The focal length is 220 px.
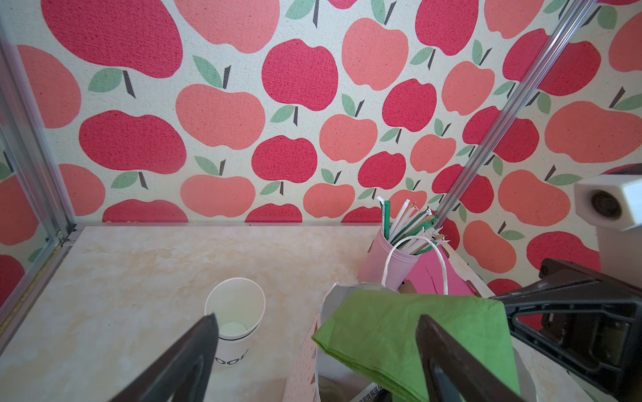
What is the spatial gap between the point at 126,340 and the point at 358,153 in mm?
625

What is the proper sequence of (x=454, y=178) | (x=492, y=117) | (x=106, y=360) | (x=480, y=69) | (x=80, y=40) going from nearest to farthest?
(x=106, y=360)
(x=80, y=40)
(x=480, y=69)
(x=492, y=117)
(x=454, y=178)

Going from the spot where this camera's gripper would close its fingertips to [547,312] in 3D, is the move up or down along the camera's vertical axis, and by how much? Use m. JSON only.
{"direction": "down", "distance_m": 0.030}

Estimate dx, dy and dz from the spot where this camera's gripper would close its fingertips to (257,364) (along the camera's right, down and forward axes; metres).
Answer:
(-0.104, 0.229, 0.304)

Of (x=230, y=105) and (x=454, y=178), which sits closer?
(x=230, y=105)

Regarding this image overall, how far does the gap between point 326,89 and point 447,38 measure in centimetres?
33.5

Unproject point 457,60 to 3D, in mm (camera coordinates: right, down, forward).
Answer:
(379, -344, 605)

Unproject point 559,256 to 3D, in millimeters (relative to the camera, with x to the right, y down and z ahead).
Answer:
(693, 158, 639)

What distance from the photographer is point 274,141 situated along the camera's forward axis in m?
0.558

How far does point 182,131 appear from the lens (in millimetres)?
487

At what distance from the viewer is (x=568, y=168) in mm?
627

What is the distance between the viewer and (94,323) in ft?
1.249

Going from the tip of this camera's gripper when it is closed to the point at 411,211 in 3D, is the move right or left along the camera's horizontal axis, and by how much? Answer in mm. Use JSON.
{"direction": "right", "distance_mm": 220}

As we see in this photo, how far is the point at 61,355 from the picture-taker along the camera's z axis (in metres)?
0.339

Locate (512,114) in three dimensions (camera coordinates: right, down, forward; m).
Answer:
(0.645, -0.254, 0.738)

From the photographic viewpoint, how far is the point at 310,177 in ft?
2.116

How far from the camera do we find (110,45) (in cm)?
38.8

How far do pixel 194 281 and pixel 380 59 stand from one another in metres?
0.635

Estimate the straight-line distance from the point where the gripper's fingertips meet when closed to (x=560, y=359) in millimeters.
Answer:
184

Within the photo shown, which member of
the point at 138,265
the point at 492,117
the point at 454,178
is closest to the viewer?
the point at 138,265

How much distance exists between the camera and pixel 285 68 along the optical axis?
0.485 m

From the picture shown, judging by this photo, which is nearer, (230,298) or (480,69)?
(230,298)

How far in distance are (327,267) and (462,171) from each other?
25.73 inches

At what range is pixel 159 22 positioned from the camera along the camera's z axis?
391 millimetres

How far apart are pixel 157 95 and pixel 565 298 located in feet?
2.043

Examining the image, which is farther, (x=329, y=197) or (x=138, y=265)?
(x=329, y=197)

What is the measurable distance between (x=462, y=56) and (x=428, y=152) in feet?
0.858
